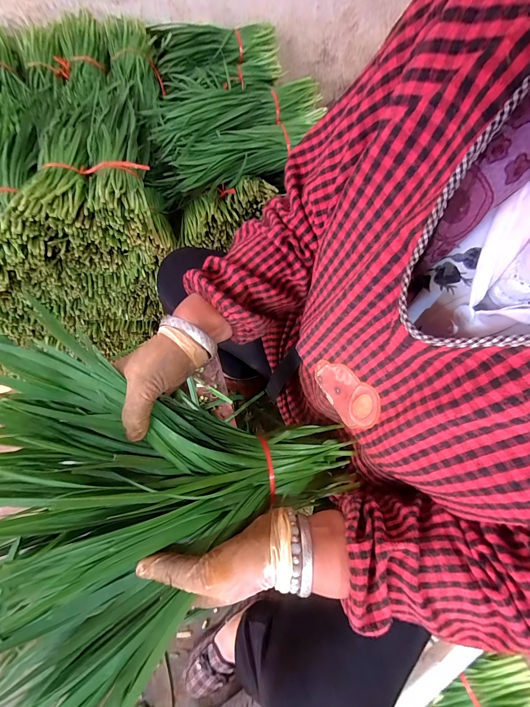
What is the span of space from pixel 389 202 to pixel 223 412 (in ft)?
1.274

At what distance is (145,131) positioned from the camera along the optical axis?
2.011 feet

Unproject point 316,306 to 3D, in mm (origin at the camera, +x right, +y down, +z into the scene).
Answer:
(52, -47, 301)

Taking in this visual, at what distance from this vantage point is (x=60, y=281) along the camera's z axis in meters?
0.578

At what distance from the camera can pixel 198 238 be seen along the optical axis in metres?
0.577

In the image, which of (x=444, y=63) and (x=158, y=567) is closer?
(x=444, y=63)

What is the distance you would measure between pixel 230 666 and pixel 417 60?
0.880 meters

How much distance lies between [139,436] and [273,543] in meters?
0.153

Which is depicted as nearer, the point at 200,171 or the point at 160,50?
the point at 200,171

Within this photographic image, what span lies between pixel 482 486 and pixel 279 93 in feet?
2.648

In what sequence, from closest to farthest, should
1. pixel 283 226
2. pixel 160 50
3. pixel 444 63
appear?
pixel 444 63 < pixel 283 226 < pixel 160 50

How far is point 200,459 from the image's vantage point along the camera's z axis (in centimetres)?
28.6

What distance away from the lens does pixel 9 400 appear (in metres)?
0.253

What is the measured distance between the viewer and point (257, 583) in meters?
0.244

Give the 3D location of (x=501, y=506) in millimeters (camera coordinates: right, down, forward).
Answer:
(143, 92, 180)

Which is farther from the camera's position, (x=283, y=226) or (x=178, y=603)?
(x=283, y=226)

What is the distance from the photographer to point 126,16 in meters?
0.643

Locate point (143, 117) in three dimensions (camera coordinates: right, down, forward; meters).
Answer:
(-0.250, -0.484, 0.609)

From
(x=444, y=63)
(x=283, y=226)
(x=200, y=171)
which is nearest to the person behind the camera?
(x=444, y=63)

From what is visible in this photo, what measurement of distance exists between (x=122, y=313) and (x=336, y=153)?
1.925 ft

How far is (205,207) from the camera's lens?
22.88 inches

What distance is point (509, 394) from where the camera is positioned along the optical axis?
0.496 feet

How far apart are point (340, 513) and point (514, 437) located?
17.9cm
